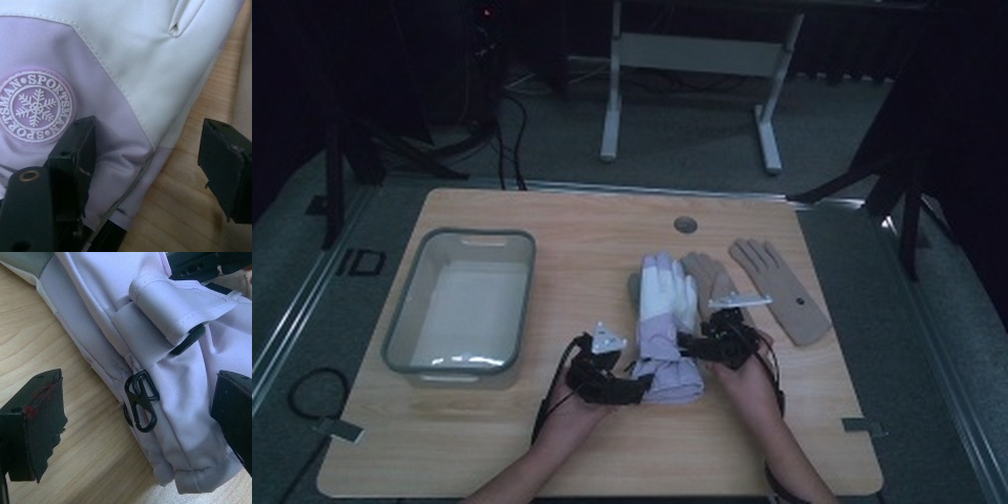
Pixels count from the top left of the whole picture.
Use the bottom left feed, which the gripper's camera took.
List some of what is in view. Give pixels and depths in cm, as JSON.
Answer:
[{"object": "black clip", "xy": [140, 402], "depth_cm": 9.2}]

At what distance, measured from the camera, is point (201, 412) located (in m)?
0.09

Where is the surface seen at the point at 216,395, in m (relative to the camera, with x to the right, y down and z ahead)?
(0.037, 0.007, 0.094)

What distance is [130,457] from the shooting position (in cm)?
11.8

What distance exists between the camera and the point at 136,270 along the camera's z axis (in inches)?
4.23

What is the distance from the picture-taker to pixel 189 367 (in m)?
0.10

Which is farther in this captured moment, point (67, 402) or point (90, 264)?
point (67, 402)

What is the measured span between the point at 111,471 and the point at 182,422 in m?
0.05

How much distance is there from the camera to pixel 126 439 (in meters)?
0.12

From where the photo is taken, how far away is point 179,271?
0.13m

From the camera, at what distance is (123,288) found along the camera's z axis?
3.98 inches

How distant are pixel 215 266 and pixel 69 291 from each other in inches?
3.16

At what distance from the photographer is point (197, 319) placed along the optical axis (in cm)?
8.2

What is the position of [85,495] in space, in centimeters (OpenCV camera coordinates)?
(-1.9, 5.4, 10.4)

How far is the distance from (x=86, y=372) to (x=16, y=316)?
0.195 ft

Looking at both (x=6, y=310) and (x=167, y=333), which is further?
(x=6, y=310)

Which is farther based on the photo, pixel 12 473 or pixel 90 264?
pixel 90 264

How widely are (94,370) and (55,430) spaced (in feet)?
0.19
